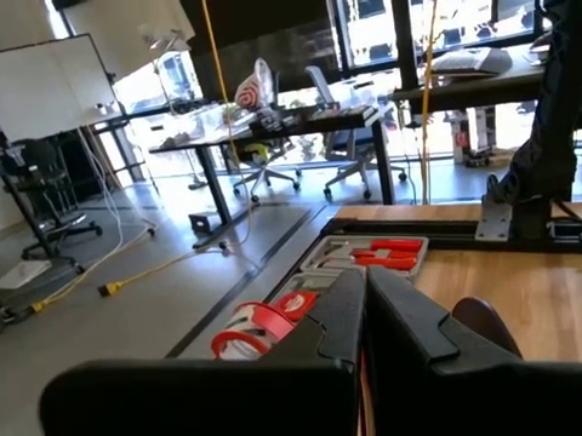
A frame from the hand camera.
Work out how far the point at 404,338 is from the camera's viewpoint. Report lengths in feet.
0.2 ft
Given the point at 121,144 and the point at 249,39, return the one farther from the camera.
the point at 121,144
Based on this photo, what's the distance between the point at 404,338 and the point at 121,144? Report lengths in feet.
18.3 ft
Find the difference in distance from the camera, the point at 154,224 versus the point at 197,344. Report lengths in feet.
6.6 ft
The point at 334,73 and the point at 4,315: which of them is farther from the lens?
the point at 334,73
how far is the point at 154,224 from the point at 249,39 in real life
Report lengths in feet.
6.7 ft
